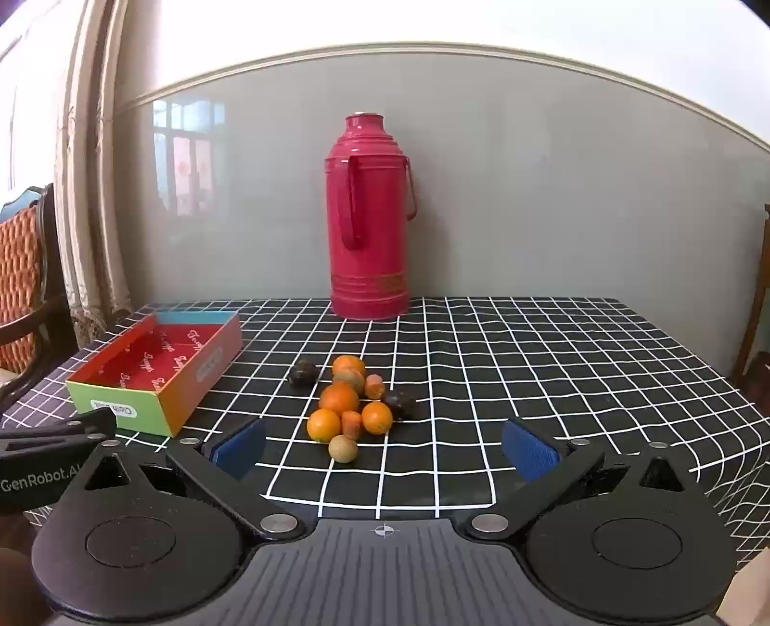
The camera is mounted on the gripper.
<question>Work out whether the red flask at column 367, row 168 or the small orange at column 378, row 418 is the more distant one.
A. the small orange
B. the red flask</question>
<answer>B</answer>
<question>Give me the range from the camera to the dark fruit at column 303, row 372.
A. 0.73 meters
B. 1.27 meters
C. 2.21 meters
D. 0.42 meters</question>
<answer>D</answer>
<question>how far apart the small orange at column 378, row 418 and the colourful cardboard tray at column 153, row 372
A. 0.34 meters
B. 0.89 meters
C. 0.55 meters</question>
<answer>A</answer>
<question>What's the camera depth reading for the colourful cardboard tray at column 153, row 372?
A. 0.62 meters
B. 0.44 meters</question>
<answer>B</answer>
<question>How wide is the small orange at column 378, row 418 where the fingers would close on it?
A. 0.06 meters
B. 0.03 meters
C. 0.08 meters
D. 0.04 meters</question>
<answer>B</answer>
